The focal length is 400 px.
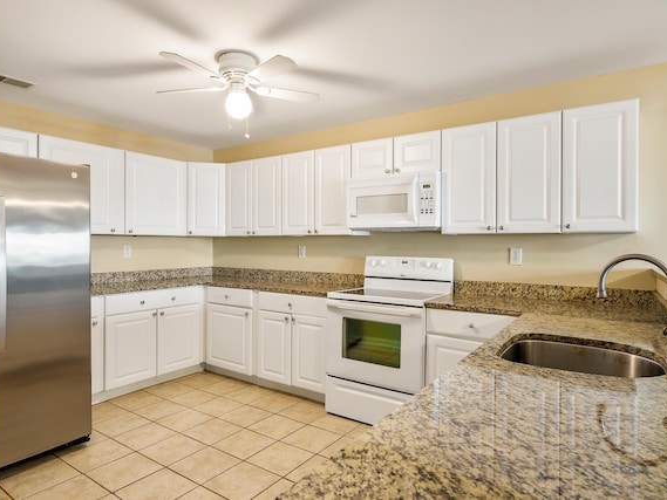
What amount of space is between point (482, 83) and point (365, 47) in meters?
0.98

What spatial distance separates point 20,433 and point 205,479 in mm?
1085

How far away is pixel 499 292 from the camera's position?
2960 mm

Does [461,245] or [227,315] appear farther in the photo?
[227,315]

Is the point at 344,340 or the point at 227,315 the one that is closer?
the point at 344,340

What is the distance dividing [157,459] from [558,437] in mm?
2364

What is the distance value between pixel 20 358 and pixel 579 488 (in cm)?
268

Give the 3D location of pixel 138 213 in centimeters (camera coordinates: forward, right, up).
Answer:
(364, -177, 33)

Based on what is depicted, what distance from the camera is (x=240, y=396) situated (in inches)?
133

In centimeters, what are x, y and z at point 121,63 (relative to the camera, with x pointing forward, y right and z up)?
(246, -131, 115)

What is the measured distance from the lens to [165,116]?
3.48 meters

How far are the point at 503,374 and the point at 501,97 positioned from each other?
97.0 inches

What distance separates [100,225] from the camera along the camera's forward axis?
3.36 m

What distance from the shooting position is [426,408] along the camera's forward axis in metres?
0.92

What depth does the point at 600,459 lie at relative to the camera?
0.70m

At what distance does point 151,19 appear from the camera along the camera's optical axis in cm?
199

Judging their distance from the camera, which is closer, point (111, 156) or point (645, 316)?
point (645, 316)

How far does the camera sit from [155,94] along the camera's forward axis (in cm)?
297

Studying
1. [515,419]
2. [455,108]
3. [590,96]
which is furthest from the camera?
[455,108]

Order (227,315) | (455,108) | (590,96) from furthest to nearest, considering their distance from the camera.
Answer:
(227,315), (455,108), (590,96)

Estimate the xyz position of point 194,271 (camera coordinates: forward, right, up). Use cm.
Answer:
(449, -156, -24)

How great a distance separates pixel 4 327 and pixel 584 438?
8.48 ft

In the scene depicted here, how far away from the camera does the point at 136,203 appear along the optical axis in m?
3.62
